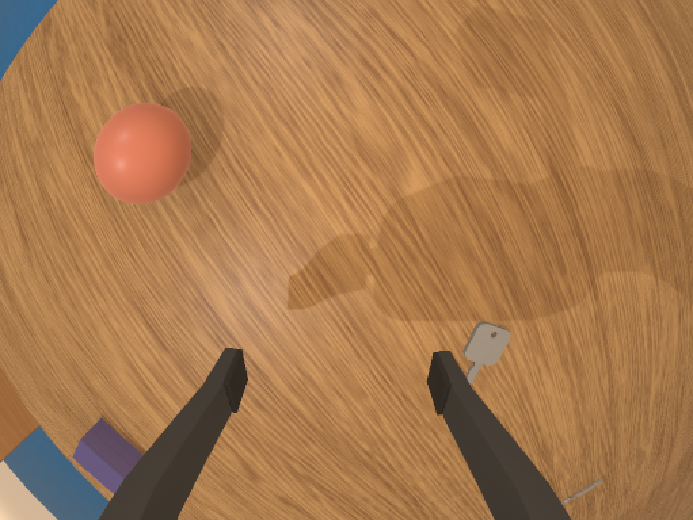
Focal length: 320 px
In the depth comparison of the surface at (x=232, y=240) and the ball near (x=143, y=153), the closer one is the ball near (x=143, y=153).
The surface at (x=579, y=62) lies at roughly 0.132 metres from the camera.
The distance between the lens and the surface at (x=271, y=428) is 0.182 metres.
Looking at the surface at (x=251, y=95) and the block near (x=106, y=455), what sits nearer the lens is the surface at (x=251, y=95).
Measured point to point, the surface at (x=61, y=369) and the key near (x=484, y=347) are 0.323 metres apart.
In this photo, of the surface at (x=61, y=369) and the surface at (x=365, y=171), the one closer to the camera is the surface at (x=365, y=171).
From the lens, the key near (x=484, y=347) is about 0.164 metres away.
